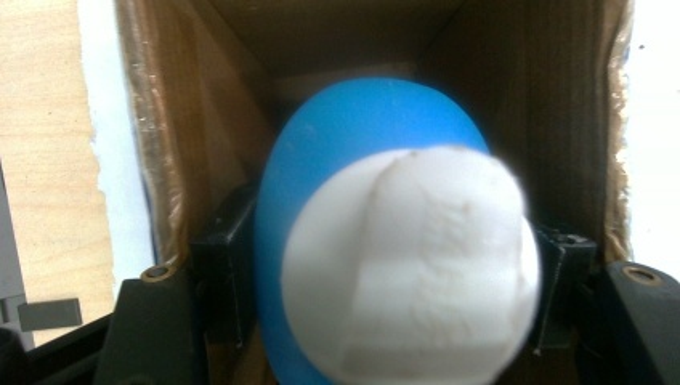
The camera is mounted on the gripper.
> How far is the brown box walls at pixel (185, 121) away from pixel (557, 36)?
9.0 cm.
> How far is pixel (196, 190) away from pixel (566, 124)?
8.6 cm.
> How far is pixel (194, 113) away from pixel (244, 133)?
4.6 cm.
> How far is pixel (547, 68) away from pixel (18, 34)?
33.1 cm.
